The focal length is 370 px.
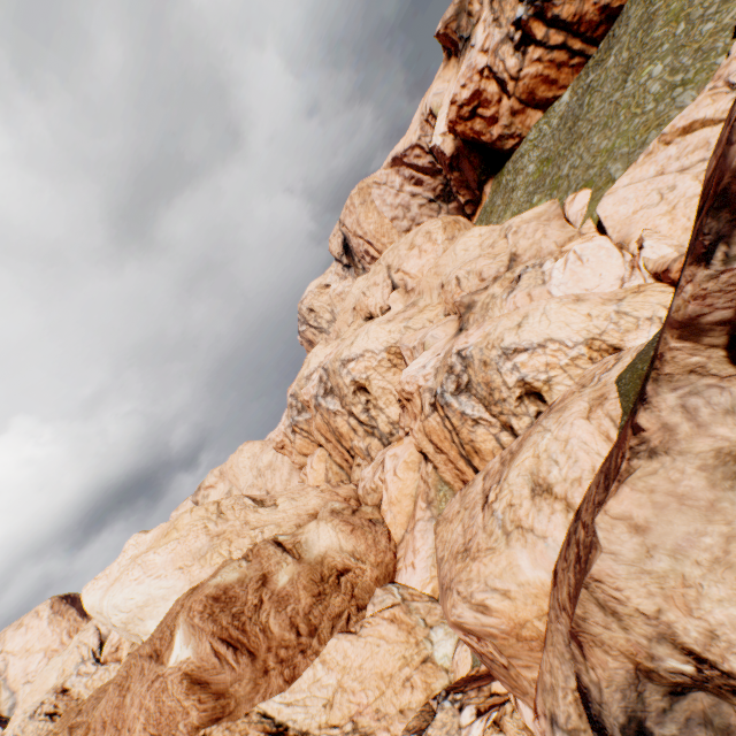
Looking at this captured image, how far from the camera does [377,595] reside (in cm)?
2512

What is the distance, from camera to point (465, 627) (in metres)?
5.25

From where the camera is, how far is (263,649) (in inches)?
798

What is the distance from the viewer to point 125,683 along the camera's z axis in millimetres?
20047

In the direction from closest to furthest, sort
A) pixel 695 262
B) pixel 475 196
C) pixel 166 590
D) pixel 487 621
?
pixel 695 262, pixel 487 621, pixel 166 590, pixel 475 196

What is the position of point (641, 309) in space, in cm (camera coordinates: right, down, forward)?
(1367, -291, 1842)

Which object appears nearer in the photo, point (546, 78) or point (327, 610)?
point (327, 610)

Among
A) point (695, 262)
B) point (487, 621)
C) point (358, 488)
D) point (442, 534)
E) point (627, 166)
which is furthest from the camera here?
point (358, 488)

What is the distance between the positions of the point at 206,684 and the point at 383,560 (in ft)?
43.1

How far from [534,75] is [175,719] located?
6280cm

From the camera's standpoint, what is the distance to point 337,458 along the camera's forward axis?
5341 cm

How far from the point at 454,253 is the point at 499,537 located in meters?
42.9

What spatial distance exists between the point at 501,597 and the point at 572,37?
2138 inches

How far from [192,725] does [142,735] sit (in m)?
2.44

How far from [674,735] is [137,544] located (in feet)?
140

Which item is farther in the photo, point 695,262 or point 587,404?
point 587,404

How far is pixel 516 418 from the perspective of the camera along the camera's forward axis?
2009cm

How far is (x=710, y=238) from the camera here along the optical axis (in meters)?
1.89

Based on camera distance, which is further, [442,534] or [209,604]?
[209,604]

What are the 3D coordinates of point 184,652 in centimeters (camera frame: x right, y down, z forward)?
(-959, 1488, 1923)

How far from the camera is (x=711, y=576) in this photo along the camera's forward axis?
180 centimetres

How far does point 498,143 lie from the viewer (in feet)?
163

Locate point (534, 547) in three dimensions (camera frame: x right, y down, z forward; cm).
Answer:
(210, 227, 464)
